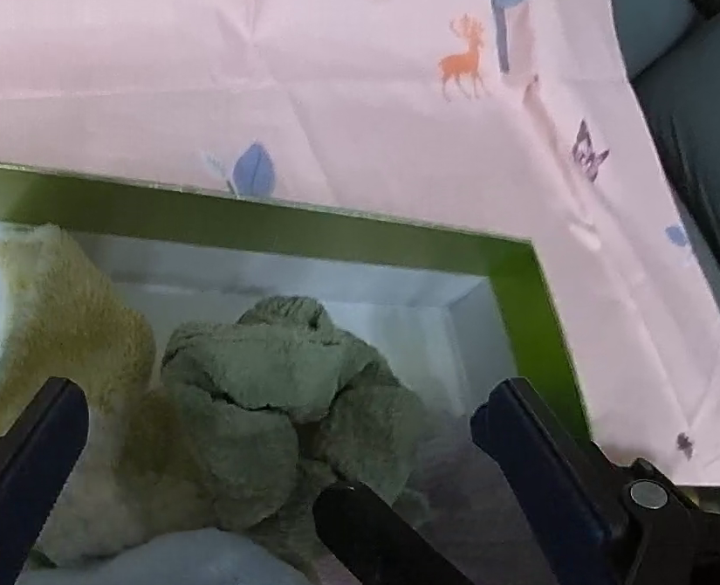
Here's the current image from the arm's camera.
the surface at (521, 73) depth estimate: 43 cm.
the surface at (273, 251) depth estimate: 21 cm.
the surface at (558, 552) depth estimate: 8 cm.
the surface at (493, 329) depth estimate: 27 cm.
